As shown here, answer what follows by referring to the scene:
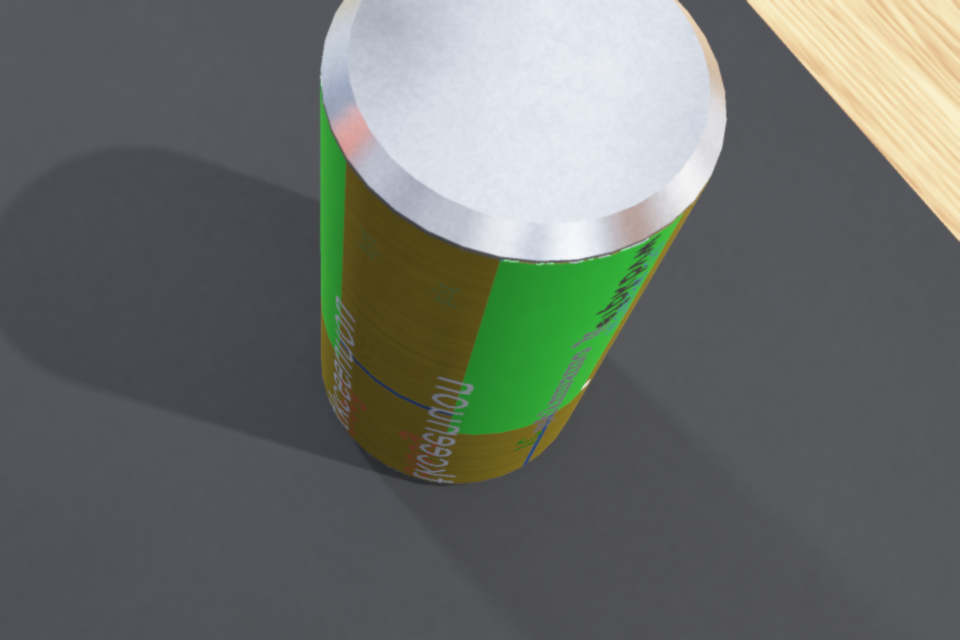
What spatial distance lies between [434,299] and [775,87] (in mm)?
197

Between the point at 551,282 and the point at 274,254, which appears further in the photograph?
the point at 274,254

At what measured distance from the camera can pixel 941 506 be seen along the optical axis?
282mm

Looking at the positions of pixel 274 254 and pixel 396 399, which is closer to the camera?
pixel 396 399

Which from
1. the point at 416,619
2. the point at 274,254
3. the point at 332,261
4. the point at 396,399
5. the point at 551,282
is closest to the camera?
the point at 551,282

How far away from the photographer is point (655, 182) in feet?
0.542

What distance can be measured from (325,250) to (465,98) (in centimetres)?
5.3

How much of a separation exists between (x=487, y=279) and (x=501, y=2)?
46 millimetres

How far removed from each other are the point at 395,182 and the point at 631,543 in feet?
0.456

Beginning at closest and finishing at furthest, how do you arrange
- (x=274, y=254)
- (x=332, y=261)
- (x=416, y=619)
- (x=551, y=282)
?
(x=551, y=282) < (x=332, y=261) < (x=416, y=619) < (x=274, y=254)

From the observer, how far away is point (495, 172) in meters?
0.162

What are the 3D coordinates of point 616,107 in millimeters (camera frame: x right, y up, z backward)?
(21, 33, -170)

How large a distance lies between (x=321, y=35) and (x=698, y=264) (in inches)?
5.07

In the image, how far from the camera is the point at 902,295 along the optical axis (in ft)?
1.012

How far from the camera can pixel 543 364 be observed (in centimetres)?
20.0

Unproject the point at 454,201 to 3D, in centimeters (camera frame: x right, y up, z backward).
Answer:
(-0.4, 1.7, -15.9)

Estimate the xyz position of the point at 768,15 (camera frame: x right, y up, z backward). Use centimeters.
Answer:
(32.4, 34.2, -122.1)

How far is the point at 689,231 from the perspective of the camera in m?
0.308

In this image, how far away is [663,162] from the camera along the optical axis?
0.547 ft

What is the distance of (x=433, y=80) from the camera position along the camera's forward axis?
0.551 ft

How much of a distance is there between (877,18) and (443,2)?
3.929ft

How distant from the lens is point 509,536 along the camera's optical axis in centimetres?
26.4
